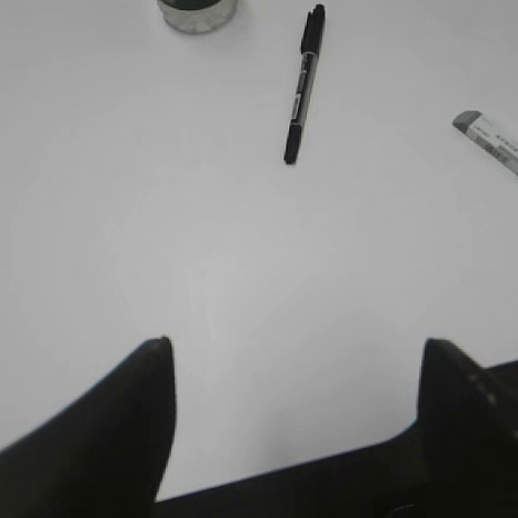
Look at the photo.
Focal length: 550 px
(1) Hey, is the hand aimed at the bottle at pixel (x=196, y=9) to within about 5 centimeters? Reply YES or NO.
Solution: NO
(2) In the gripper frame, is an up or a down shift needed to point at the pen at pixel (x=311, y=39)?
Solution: up
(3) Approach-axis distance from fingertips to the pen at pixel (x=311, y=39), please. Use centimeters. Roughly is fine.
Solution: 33
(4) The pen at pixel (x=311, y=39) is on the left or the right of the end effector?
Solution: right
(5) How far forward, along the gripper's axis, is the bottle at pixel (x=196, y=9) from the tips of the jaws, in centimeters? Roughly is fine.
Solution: 33
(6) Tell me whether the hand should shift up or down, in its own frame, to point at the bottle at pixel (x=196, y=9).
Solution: up
